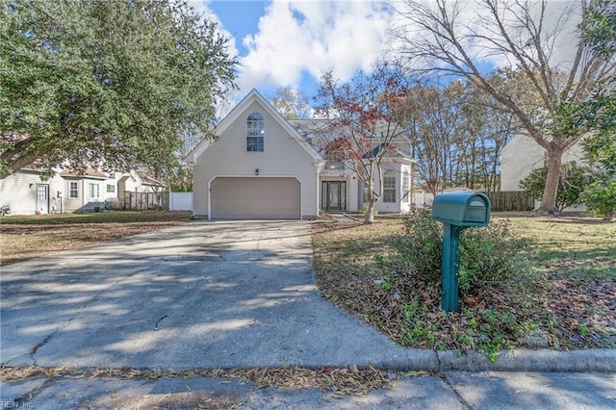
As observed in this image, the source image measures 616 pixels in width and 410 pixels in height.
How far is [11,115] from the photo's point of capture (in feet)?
22.6

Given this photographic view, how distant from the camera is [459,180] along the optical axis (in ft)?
94.9

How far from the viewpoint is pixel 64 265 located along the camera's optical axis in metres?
6.09

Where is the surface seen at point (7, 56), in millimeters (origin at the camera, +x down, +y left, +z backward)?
(-3138, 6347, -6508)

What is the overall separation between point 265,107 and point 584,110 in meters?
12.9

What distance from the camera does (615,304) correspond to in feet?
12.5

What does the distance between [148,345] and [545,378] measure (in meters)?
3.68

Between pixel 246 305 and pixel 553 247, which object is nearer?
pixel 246 305

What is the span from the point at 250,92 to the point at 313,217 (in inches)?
269

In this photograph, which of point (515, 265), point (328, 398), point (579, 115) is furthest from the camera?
point (579, 115)

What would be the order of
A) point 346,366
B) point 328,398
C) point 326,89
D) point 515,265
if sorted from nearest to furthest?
1. point 328,398
2. point 346,366
3. point 515,265
4. point 326,89

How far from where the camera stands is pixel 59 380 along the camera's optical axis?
2596 millimetres

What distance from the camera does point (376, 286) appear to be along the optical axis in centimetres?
443

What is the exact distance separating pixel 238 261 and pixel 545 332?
5148 mm

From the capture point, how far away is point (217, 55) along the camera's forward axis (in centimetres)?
1149

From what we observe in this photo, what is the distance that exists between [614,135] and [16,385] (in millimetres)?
7138

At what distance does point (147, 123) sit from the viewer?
9188mm

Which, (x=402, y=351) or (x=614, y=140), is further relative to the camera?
(x=614, y=140)

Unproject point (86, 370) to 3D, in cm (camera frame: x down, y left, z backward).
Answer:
(147, 198, -275)

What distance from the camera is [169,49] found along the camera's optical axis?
9859 millimetres

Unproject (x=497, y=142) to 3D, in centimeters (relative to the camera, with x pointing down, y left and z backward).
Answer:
(-539, -1641, -2675)

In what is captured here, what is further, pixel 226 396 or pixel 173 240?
pixel 173 240

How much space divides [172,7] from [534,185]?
22718 mm
